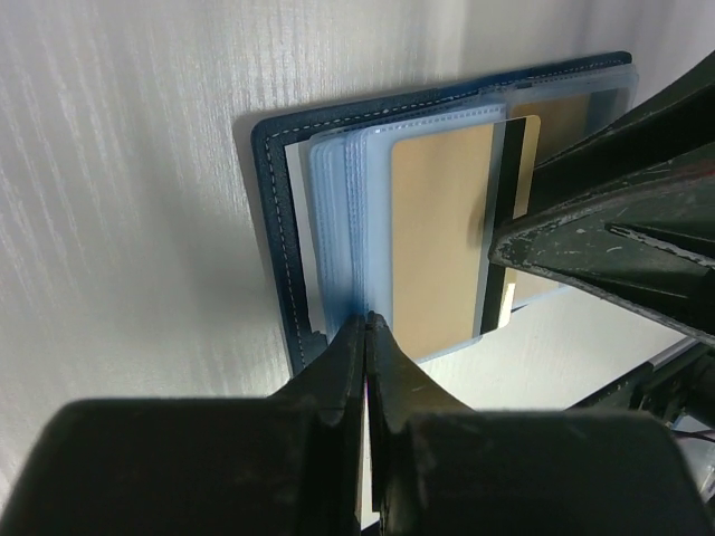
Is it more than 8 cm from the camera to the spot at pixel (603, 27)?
yep
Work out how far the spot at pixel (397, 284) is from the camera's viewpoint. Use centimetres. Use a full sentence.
Measured from the camera, the spot at pixel (397, 284) is 14.4 cm away.
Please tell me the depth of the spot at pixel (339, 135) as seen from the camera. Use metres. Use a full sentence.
Along the camera's viewing axis, the spot at pixel (339, 135) is 0.114 m out.
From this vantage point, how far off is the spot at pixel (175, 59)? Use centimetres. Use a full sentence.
The spot at pixel (175, 59) appears at a camera distance of 9.5 cm.
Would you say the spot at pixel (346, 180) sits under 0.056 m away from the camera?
nope
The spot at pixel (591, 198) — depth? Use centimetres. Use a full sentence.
Relative to the camera, the spot at pixel (591, 198) sits at a depth of 12.6 cm.
